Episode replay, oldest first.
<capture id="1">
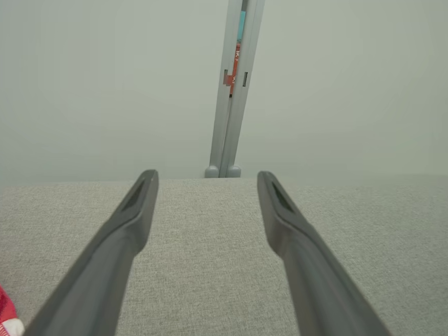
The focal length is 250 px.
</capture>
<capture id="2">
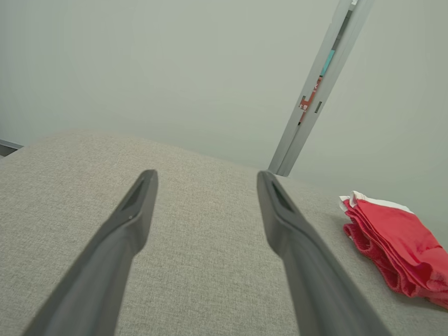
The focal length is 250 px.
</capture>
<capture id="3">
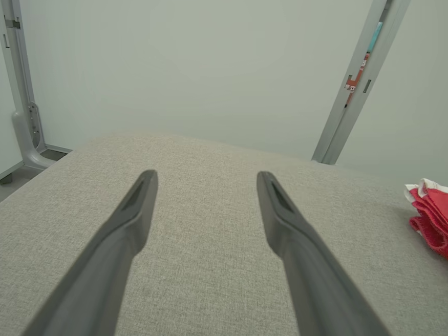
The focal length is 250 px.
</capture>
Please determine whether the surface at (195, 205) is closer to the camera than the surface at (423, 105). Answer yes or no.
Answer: Yes
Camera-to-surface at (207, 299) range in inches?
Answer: 8.4 in
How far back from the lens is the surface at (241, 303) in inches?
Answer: 8.6 in
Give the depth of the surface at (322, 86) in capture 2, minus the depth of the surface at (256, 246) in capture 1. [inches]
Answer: 18.5 in
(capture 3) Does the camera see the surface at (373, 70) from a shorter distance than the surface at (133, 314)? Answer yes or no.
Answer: No
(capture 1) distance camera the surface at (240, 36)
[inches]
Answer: 23.0 in
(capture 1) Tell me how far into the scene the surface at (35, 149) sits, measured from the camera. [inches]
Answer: 22.2 in
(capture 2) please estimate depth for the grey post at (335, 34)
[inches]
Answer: 26.8 in
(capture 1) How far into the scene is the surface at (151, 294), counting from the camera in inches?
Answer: 8.0 in
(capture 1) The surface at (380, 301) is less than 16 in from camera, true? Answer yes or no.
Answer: Yes
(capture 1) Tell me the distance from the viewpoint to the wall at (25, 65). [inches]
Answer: 19.0 in
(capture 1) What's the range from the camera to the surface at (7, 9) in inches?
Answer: 16.9 in
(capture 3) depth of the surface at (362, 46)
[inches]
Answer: 25.7 in
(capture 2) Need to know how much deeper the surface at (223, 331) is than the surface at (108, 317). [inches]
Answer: 5.9 in
